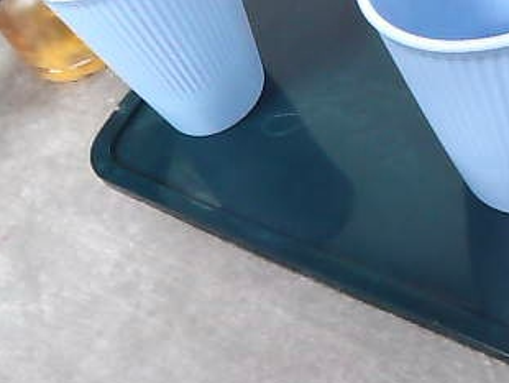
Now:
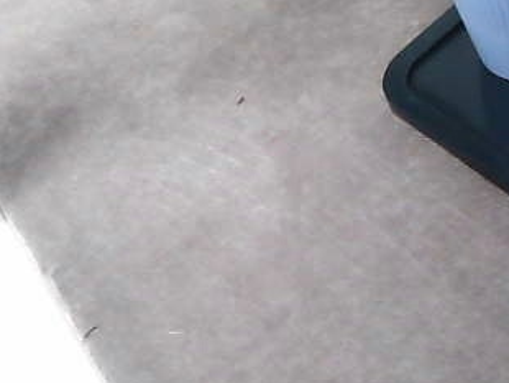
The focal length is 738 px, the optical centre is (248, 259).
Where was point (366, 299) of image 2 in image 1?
[115, 368]
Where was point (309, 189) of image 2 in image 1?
[45, 277]
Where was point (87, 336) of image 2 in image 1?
out of view
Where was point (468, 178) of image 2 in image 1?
[182, 230]
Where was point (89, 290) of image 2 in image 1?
out of view
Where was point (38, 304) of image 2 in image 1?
out of view
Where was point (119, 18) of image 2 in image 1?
out of view
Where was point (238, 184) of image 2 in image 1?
out of view
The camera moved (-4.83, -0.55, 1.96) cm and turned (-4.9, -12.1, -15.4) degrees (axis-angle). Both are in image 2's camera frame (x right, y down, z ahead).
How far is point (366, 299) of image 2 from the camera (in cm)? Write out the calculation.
In image 1: (115, 368)
Lens distortion: small
With the camera's turn undone = (115, 368) rotated by (4.9, 12.1, 15.4) degrees = (256, 286)
Shift in x = 256 - 366 = -110 px
Pixels from centre = 256 - 248 = 8 px
Depth = (focal length * move right - pixels from centre * move ahead) / shift = (738 * (-4.83) - 8 * 1.96) / (-110) = (-3564.54 - 15.68) / (-110) = -3580.22 / (-110) = 32.5 cm
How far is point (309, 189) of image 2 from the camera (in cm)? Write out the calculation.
In image 1: (45, 277)
Lens distortion: small
With the camera's turn undone = (45, 277) rotated by (4.9, 12.1, 15.4) degrees = (214, 182)
Shift in x = 214 - 309 = -95 px
Pixels from centre = 214 - 248 = -34 px
Depth = (focal length * move right - pixels from centre * move ahead) / shift = (738 * (-4.83) - (-34) * 1.96) / (-95) = (-3564.54 - (-66.64)) / (-95) = -3497.9 / (-95) = 36.8 cm
